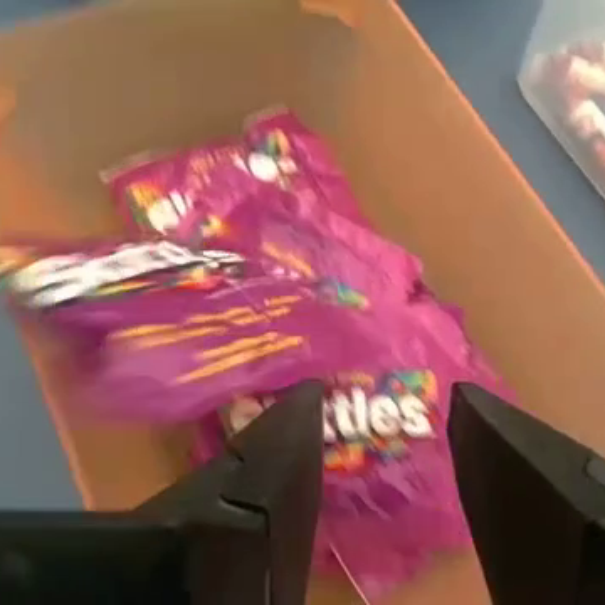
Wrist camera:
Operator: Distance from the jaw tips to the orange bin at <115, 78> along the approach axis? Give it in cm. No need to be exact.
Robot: It's 8 cm.
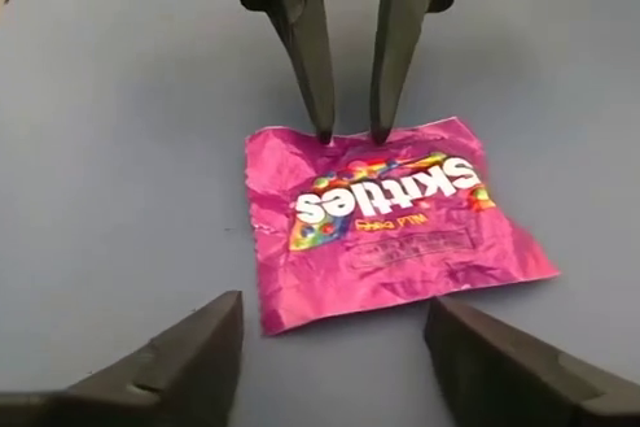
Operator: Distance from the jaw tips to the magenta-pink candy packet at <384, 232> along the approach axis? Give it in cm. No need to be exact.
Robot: It's 1 cm.
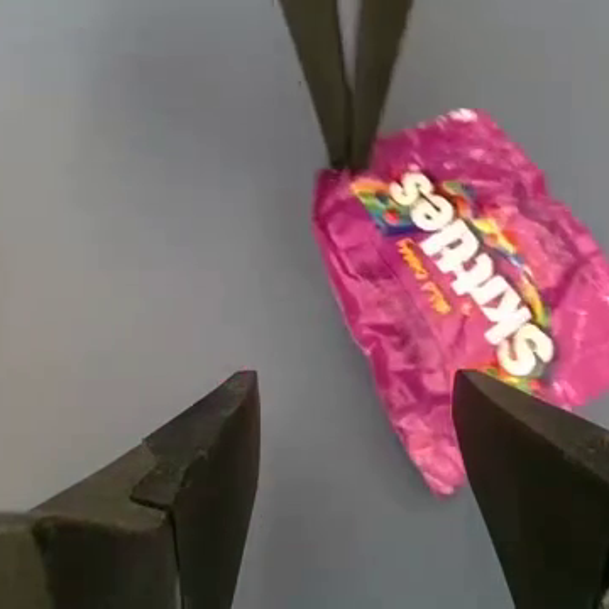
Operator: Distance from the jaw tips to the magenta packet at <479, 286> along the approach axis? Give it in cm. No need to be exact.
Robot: It's 3 cm.
